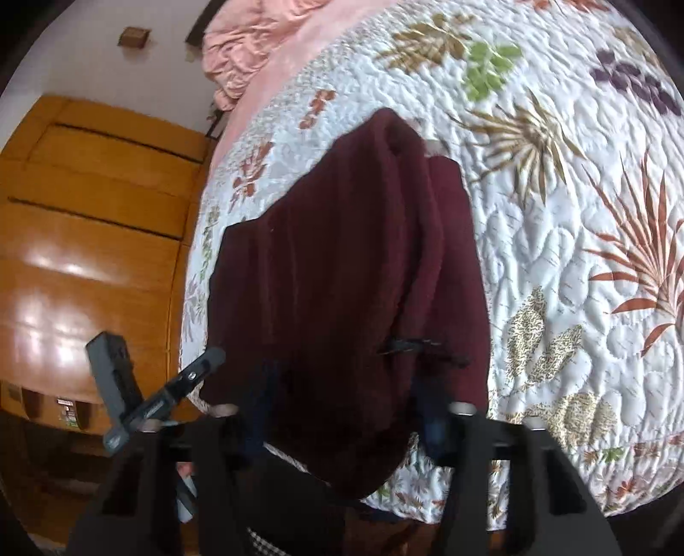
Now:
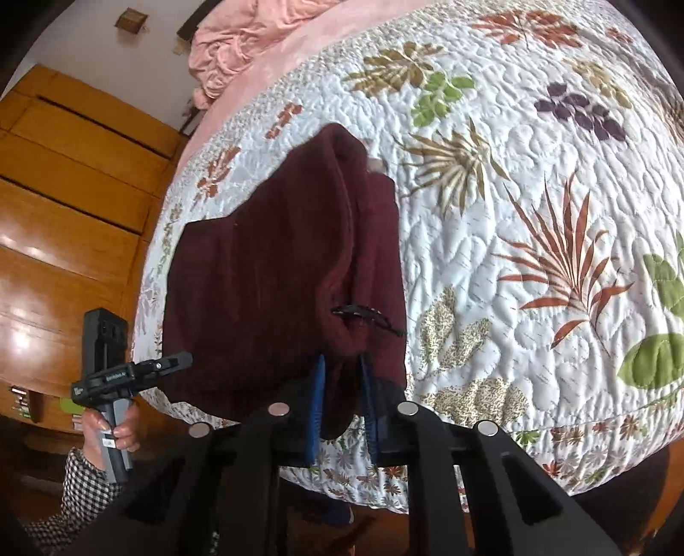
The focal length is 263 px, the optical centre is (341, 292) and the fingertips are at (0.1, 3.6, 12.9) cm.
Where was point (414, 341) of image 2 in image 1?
[500, 353]
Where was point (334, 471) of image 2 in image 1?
[408, 495]
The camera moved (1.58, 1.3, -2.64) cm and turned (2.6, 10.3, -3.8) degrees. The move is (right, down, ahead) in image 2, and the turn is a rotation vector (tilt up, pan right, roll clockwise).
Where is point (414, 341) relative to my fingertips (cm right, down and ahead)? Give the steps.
Same point in image 1: (500, 353)
Lens distortion: too large to triangulate
Depth by eye: about 15.9 cm
Right of the camera: about 4.6 cm
Down from the camera: about 3.1 cm
From the fingertips = (right, down, depth) - fingertips = (4.6, 3.1, 15.9) - (0.1, 3.6, 12.9) = (4.5, -0.5, 3.0) cm
Between the fingers? no
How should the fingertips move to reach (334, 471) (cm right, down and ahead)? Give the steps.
Same point in image 1: (408, 495)
Lens distortion: too large to triangulate
Depth by eye: about 15.7 cm
Right of the camera: about -0.5 cm
Down from the camera: about 12.9 cm
From the fingertips = (right, down, depth) - fingertips = (-0.5, 12.9, 15.7) - (0.1, 3.6, 12.9) = (-0.6, 9.3, 2.8) cm
Between the fingers? no
